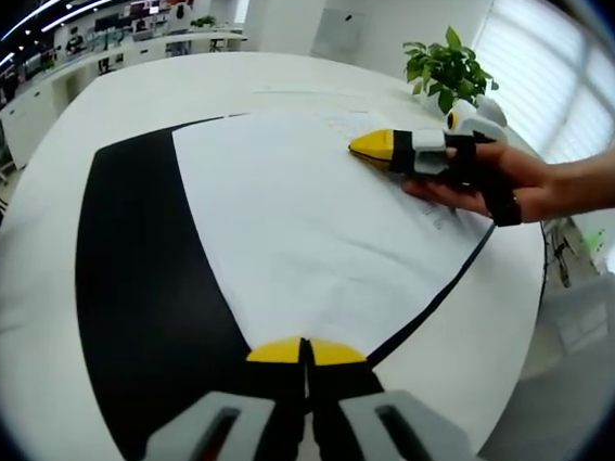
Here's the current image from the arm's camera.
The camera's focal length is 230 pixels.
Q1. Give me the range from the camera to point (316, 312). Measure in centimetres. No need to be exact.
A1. 13 cm.

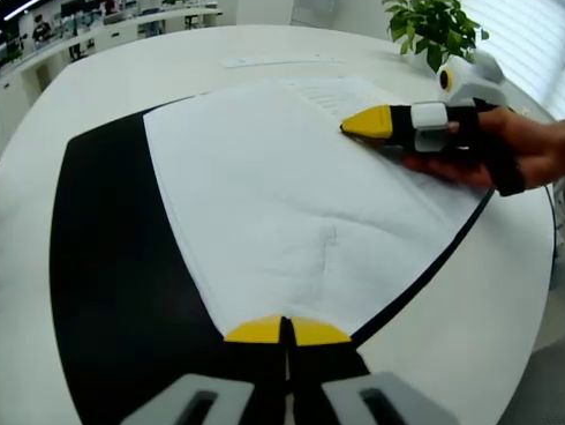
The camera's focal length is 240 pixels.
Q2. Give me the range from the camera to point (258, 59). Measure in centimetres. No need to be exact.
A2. 41 cm.

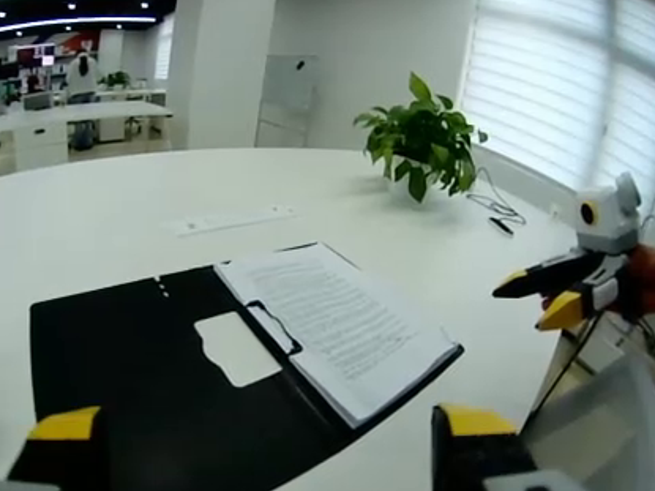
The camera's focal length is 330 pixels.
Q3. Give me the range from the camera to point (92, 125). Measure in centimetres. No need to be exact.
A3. 358 cm.

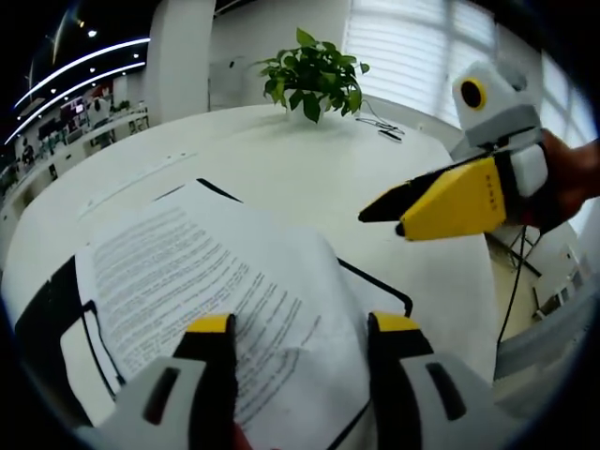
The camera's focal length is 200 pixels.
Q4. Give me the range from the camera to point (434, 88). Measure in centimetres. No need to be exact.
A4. 133 cm.

